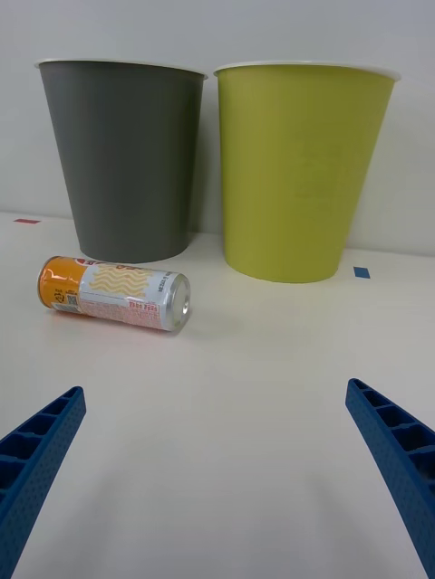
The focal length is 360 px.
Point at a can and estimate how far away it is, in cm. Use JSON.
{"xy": [129, 294], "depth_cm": 30.3}
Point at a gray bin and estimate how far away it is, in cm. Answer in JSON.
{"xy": [127, 151], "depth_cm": 40.3}
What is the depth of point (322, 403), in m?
0.253
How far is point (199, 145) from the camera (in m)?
0.544
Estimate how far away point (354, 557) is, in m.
0.163
